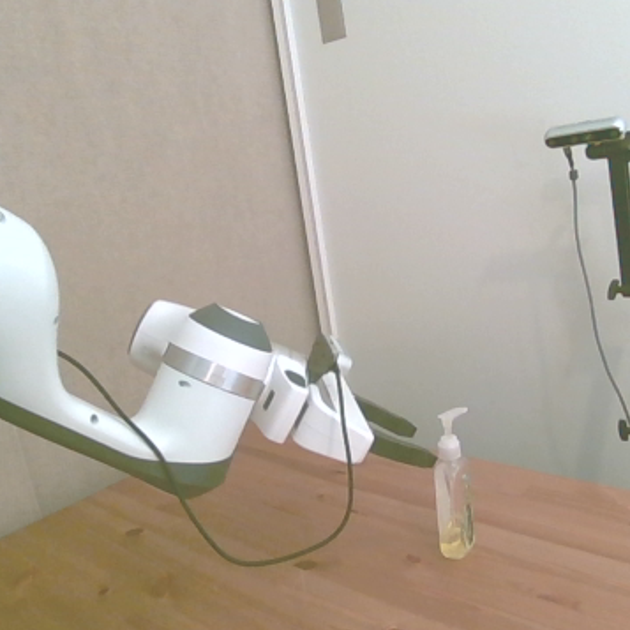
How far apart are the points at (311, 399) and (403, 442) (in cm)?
12.8
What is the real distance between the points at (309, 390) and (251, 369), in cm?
9.9
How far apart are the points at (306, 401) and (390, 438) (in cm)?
11.3
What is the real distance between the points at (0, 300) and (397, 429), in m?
0.50
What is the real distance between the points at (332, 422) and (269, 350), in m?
0.10
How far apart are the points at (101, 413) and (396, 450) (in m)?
0.32
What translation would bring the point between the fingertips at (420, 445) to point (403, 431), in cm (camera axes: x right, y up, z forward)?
-1.9, 1.2, 3.3
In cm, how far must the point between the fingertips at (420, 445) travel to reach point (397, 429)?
4.3
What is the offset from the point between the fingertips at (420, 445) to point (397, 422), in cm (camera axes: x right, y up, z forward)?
-2.6, 2.4, 2.8
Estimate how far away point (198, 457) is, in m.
0.62
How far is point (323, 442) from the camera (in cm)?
70.0
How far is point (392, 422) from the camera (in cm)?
85.8
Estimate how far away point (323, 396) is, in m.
0.78
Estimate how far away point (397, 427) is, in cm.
86.2
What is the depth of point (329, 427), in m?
0.70
